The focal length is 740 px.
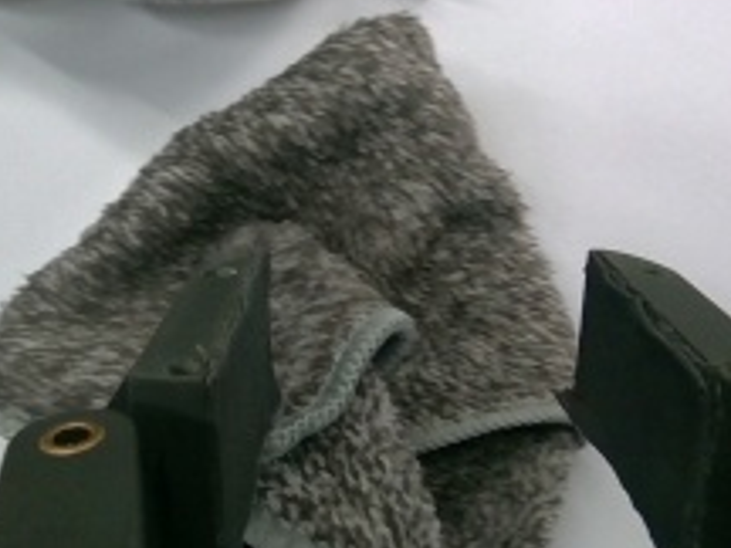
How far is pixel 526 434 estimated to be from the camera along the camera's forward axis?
0.151 meters

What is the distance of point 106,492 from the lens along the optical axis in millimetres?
62

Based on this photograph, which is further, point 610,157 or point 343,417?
point 610,157

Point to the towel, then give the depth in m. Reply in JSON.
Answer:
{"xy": [363, 164], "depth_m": 0.189}

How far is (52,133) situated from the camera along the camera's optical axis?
0.910 feet

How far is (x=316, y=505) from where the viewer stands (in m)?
0.114

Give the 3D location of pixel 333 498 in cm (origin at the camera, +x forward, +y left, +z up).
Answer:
(11.5, 0.5, -3.5)

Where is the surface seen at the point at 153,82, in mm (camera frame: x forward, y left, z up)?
(280, 81, 73)

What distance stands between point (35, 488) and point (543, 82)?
210 millimetres

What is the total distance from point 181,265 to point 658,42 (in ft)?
0.544

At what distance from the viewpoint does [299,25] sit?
10.91 inches

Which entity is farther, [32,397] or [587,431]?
[32,397]

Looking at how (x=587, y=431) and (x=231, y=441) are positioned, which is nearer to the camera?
(x=231, y=441)

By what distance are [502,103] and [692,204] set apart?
6.7cm

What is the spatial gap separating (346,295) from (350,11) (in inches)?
6.15

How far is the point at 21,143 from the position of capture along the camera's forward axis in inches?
10.96

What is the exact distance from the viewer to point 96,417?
7.1 centimetres

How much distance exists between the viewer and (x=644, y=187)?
0.208 meters
